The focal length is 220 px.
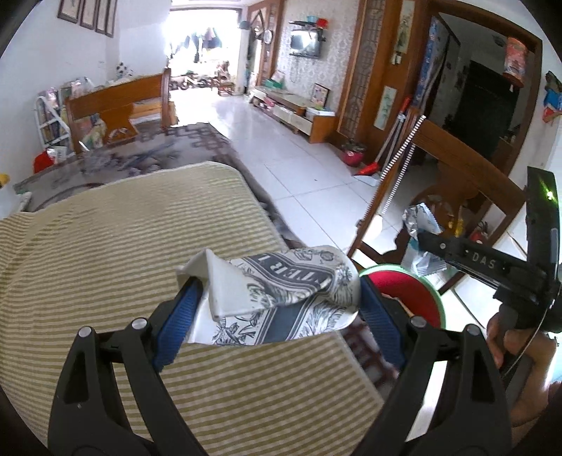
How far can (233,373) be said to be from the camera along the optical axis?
0.578 feet

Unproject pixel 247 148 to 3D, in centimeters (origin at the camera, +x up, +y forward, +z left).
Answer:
(78.0, 225.8, 34.9)

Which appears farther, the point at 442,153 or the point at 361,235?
the point at 361,235

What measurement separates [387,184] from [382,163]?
164.2cm

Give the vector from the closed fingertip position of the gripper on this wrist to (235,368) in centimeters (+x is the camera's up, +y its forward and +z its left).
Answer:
(-11.9, 5.0, 4.5)

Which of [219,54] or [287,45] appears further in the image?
[219,54]

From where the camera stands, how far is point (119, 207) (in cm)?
32.2

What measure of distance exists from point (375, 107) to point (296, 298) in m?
2.511

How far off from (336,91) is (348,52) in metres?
0.578

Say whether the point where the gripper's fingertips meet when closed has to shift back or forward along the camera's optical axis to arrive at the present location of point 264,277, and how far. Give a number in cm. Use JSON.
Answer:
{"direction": "back", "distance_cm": 2.2}

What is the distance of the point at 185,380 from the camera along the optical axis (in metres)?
0.160

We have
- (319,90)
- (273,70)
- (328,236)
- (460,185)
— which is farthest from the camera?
(273,70)

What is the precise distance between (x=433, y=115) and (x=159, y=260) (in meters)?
3.331

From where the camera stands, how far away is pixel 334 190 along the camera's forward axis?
1852 mm

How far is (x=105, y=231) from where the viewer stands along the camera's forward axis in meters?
0.277

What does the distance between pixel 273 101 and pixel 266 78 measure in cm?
103.4

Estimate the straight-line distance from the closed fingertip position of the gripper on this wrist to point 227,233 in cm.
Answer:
20.2

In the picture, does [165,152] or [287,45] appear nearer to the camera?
[165,152]

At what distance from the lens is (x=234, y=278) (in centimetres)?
10.3

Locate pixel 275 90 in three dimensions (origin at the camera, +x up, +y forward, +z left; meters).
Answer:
(2.208, 3.221, 0.072)

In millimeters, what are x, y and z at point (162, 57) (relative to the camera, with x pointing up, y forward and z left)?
(2700, 2404, 1943)

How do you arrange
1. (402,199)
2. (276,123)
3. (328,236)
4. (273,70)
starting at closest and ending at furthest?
(328,236) < (402,199) < (276,123) < (273,70)

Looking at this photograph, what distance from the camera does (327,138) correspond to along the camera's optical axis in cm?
262.8

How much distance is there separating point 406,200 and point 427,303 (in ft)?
6.102

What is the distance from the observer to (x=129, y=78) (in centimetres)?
214.9

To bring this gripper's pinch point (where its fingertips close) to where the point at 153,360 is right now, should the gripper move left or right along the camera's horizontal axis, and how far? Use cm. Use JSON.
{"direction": "left", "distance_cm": 4.4}

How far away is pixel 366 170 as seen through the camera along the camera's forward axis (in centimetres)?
198.9
